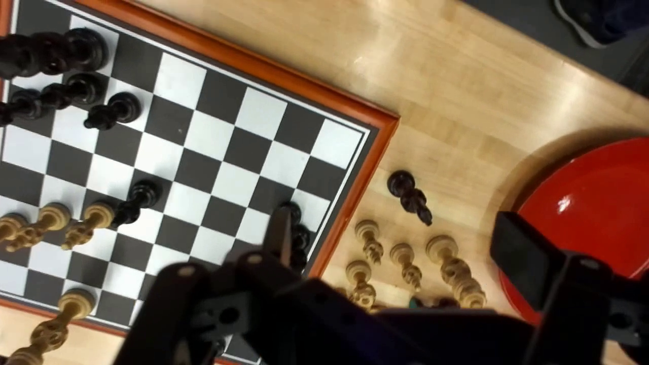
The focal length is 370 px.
Check which of the surface at x=265, y=271 and the chess board at x=209, y=135 is farther from the camera.
A: the chess board at x=209, y=135
B: the surface at x=265, y=271
A
How far away does the counter at x=457, y=102 sit from the point where this was shot?
A: 1.213 m
B: 0.213 m
C: 0.679 m
D: 0.380 m
D
How far from the camera would you say the surface at x=365, y=263 is?
A: 2.010 m
B: 0.939 m
C: 0.439 m
D: 0.205 m
C
